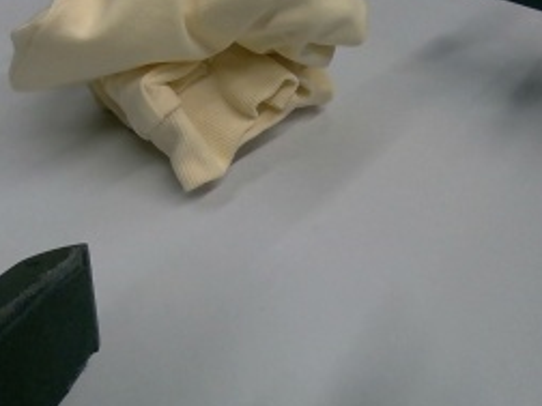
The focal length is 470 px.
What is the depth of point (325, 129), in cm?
27.2
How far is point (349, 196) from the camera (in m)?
0.233
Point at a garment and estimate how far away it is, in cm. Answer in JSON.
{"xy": [192, 54], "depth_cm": 19.4}
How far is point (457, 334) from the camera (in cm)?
18.4
